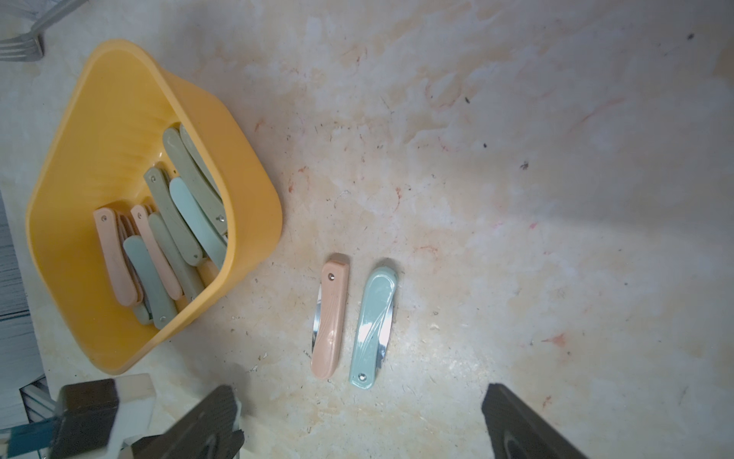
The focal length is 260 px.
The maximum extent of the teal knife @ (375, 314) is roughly 10 centimeters.
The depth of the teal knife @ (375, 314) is 19 centimeters.
